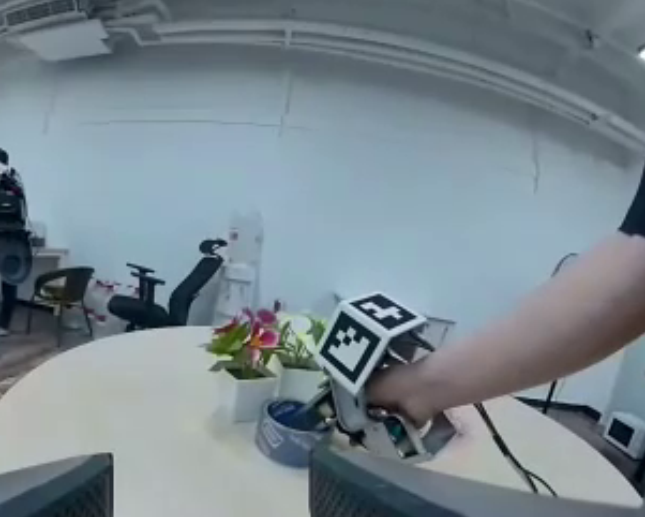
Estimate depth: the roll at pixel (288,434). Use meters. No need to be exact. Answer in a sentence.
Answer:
I'd estimate 0.3 meters.
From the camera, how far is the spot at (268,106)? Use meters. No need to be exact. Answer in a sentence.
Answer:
I'd say 3.0 meters.
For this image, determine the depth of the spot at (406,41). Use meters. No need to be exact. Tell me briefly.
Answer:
2.5 meters, roughly.
